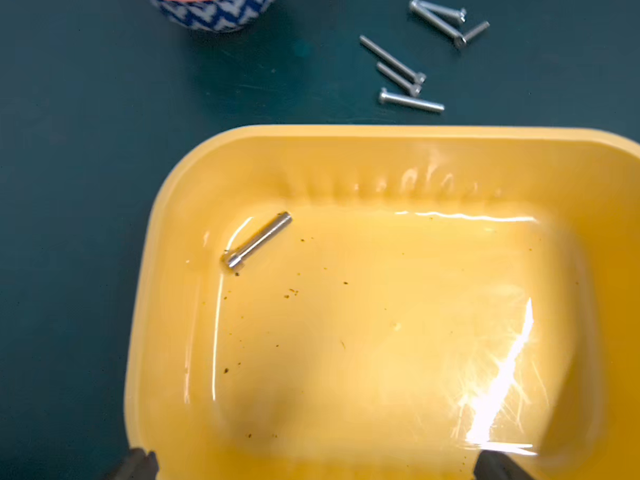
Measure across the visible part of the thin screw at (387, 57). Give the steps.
Real span ≈ 5.4 cm
Opposite edges: (360, 40), (423, 81)
Span in pixels = √((423 − 360)² + (81 − 40)²) = 75 px
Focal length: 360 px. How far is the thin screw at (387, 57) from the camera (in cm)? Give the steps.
Distance = focal length × real span ÷ span in pixels = 360 × 5.4 ÷ 75 = 25.9 cm
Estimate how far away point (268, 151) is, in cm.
18.3
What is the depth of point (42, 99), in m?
0.254
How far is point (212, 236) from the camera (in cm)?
21.3
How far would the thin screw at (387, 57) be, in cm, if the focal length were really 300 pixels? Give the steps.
Distance = focal length × real span ÷ span in pixels = 300 × 5.4 ÷ 75 = 21.6 cm
